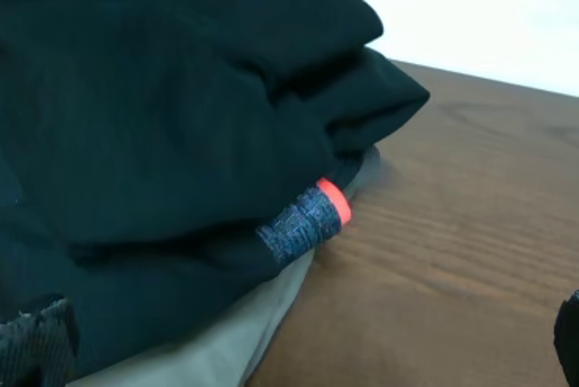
Side offset from my fingertips to the black garment near (182, 88) in cm? A rough figure will do.
5 centimetres left
Distance from the jaw tips to the black garment near (182, 88) along the approach axis in cm? A rough figure will do.
11 centimetres
